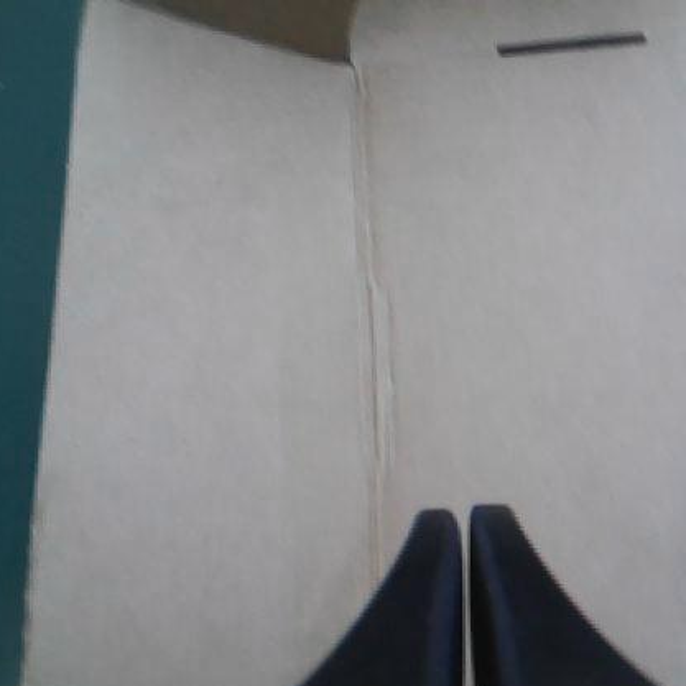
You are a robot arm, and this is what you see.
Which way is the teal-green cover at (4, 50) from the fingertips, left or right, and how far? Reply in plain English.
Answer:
Should be 17.8 cm left.
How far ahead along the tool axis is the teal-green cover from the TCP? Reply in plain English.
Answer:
24.7 cm from the fingertips.
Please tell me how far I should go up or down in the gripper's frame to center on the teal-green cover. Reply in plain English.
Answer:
6.9 cm up in the wrist view.
